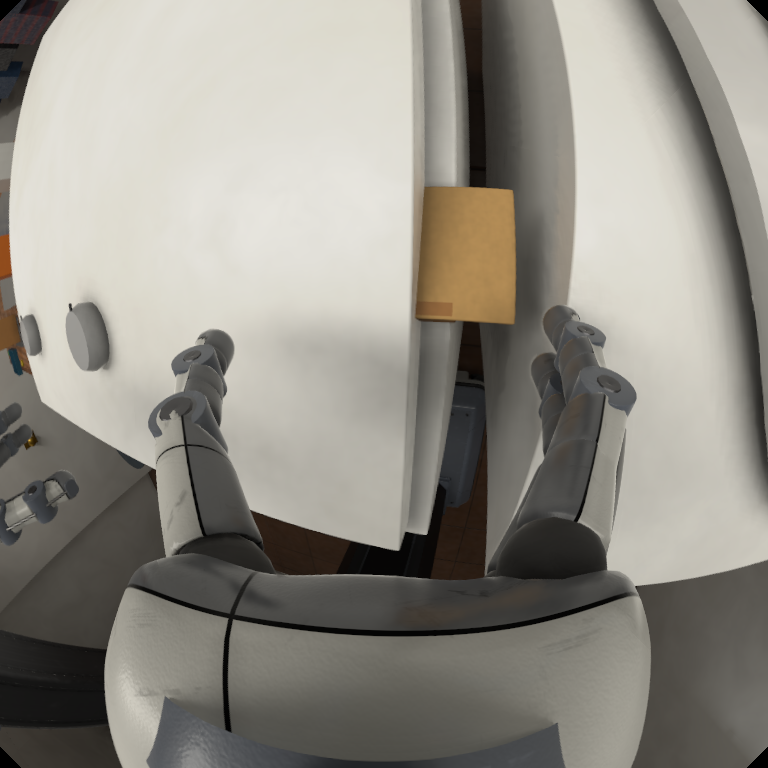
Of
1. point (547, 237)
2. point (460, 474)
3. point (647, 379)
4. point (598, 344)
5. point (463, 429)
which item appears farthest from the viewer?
point (460, 474)

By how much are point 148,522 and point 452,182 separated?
143.20 inches

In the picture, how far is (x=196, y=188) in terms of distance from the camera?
16.7 centimetres

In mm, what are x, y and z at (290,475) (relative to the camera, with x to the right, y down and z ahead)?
(-77, 75, 246)

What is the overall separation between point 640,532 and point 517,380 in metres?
0.169

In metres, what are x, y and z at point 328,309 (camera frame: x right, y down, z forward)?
(-0.032, -0.043, 0.180)

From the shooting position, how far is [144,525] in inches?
92.11

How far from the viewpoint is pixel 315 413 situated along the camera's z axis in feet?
0.696

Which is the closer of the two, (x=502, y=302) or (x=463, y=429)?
(x=502, y=302)

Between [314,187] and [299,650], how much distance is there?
0.190 m

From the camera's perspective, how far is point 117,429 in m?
0.325

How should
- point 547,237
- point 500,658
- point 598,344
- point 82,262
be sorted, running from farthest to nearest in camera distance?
point 82,262 → point 547,237 → point 598,344 → point 500,658

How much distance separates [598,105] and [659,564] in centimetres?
34.6

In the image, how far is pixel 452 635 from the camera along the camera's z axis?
25 mm

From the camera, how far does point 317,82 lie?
4.82 inches

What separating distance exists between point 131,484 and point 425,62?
10.604 ft

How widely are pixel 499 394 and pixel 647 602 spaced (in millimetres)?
2461

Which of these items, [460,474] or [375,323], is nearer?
[375,323]

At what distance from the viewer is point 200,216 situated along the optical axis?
0.573ft

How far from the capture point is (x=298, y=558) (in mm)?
2186

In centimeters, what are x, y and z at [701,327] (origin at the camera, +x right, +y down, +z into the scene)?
(17.7, -3.1, 11.2)

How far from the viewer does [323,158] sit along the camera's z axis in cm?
14.3

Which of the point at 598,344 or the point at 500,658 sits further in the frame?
the point at 598,344
